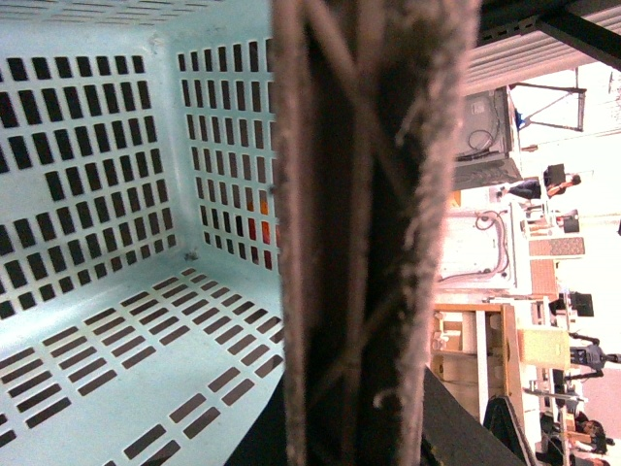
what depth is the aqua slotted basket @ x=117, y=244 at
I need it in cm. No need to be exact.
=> 33
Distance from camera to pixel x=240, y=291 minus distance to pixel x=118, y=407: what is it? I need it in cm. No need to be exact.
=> 10
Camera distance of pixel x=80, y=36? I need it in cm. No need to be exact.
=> 26
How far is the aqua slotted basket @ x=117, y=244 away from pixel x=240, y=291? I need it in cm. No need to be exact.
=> 11
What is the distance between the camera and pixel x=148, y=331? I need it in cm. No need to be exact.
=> 30
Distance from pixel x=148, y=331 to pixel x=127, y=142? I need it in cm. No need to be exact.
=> 15
